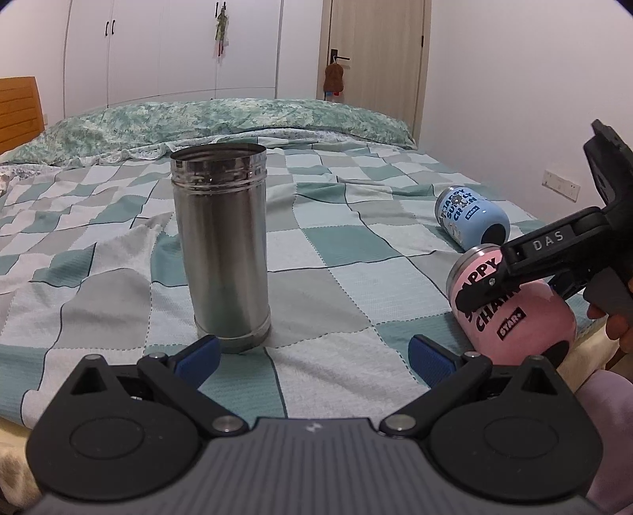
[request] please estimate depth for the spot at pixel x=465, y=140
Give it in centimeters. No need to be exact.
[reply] 184 centimeters.
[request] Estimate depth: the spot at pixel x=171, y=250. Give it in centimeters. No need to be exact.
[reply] 33 centimeters.
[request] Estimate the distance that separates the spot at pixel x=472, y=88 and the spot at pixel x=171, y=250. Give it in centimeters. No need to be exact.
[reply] 223 centimeters.
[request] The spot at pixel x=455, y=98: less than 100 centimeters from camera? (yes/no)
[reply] No.
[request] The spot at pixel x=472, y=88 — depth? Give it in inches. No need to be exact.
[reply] 64 inches.
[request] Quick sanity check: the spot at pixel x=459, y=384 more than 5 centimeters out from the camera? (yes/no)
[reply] Yes.
